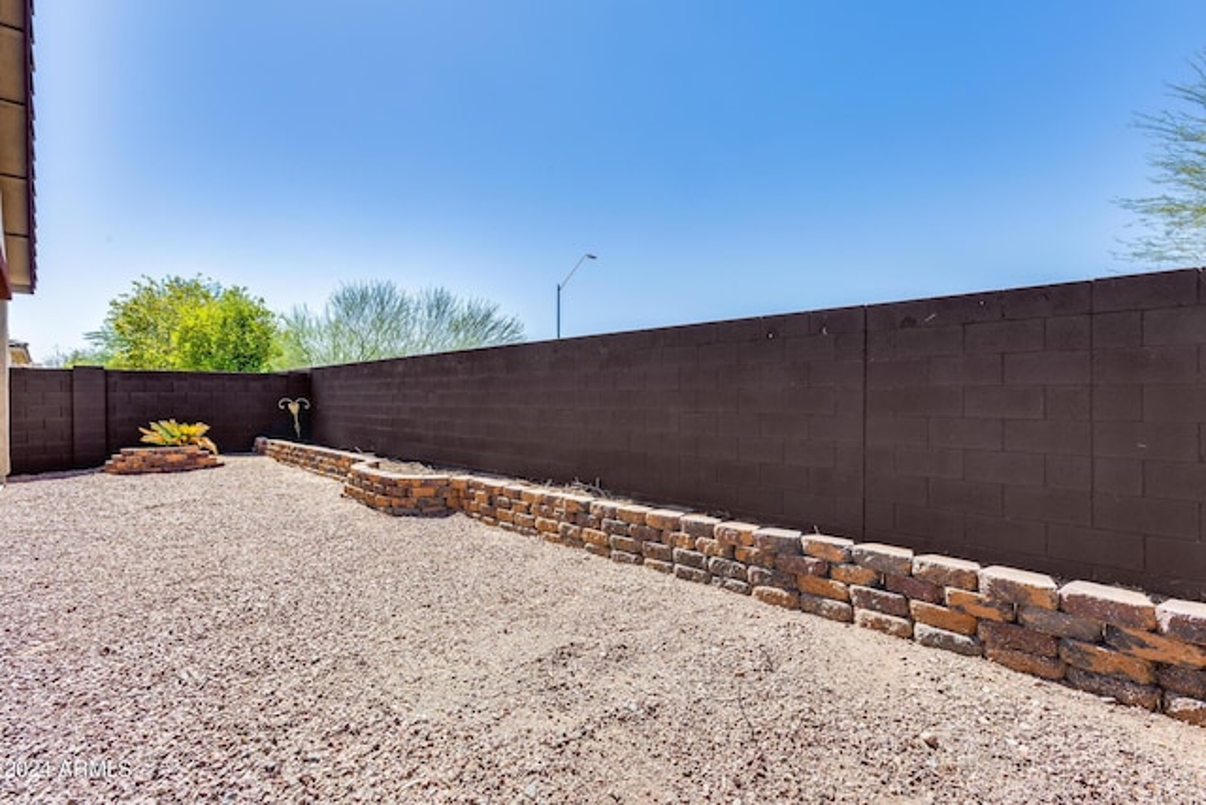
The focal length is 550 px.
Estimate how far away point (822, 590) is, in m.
3.220
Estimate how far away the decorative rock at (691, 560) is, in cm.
385.4
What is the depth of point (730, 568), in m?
3.648
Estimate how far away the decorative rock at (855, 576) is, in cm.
310.9
